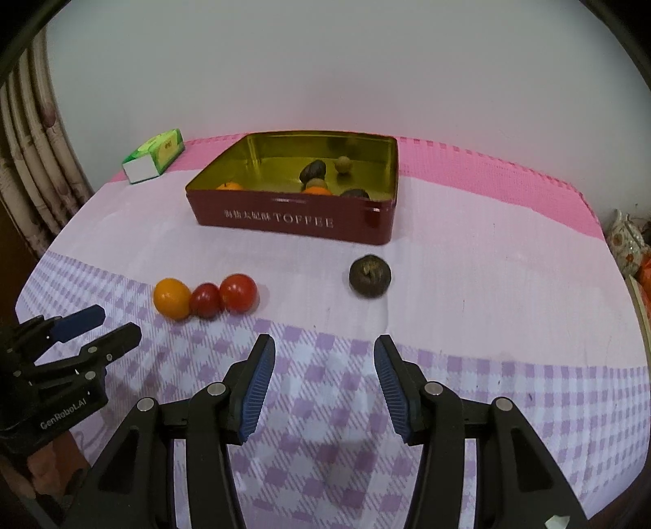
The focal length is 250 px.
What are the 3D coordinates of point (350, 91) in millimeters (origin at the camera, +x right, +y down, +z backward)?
(49, -337, -368)

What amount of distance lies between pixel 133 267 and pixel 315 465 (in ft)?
0.938

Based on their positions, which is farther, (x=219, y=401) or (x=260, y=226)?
(x=260, y=226)

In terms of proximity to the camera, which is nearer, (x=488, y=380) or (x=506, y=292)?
(x=488, y=380)

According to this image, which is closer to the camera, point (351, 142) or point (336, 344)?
point (336, 344)

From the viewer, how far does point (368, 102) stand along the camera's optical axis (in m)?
0.375

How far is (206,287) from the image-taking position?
18.6 centimetres

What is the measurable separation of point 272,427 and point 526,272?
0.279 meters

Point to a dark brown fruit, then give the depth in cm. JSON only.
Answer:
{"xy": [370, 276], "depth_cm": 19.0}

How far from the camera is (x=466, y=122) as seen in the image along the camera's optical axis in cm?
34.3

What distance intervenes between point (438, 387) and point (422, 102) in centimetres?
46.5

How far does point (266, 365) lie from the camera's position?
10.2cm

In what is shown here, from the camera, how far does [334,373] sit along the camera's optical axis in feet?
0.533

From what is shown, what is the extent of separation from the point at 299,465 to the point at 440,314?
153mm

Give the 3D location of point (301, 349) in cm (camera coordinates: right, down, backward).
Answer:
(-1.6, 5.4, -17.6)

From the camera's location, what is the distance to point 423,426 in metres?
0.062

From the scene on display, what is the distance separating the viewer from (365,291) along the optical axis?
0.192 meters

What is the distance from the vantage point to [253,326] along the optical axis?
0.620 ft
